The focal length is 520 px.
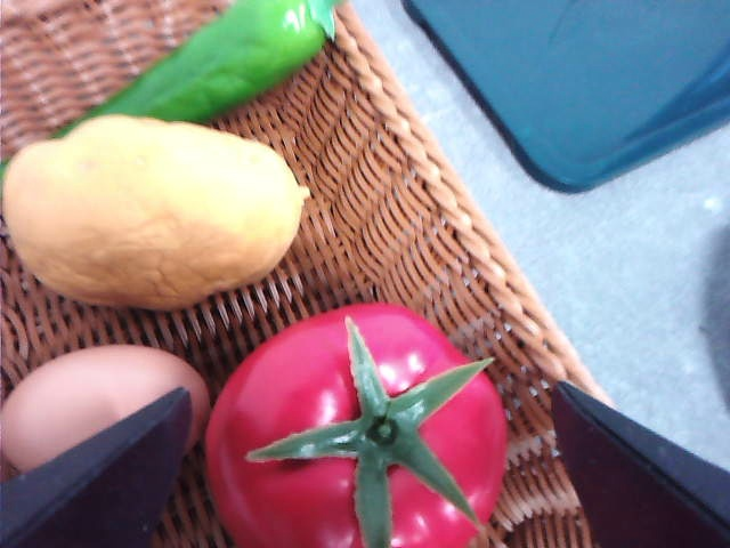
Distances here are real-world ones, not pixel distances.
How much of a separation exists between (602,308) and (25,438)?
0.22 metres

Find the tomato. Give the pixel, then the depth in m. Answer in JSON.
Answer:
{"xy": [359, 428], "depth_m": 0.127}

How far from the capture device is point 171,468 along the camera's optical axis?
0.369 ft

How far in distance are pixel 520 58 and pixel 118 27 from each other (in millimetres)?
198

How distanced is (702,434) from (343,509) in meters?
0.17

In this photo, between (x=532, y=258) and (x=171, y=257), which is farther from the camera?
(x=532, y=258)

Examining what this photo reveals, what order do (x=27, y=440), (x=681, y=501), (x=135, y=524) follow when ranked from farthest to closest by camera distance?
(x=27, y=440) > (x=135, y=524) > (x=681, y=501)

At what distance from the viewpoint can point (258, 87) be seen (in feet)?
0.66

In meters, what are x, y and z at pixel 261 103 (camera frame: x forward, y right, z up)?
(0.249, -0.054, 0.082)

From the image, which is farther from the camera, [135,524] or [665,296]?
[665,296]

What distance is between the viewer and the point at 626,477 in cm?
9.1

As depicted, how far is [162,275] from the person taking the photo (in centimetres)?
16.7

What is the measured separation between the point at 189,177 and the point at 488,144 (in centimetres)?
15.8

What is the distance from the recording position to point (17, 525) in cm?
7.1

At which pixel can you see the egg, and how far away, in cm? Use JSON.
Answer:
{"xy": [86, 394], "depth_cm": 15.4}

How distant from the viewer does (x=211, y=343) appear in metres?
0.20

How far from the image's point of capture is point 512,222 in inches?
9.75

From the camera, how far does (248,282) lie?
186mm

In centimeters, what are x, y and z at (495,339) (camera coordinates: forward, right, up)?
(16.8, 4.0, -2.1)
